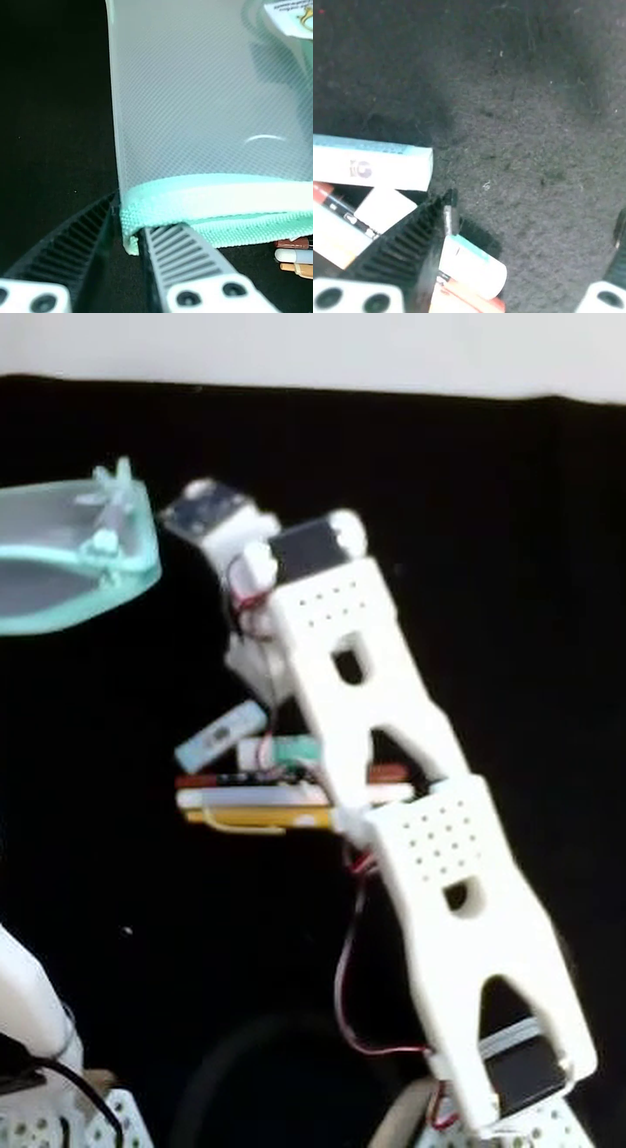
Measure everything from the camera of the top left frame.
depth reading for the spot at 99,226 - 114 mm.
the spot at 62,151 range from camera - 248 mm.
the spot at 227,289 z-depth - 76 mm.
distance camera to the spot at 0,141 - 250 mm.
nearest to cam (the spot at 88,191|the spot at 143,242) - The spot at 143,242.
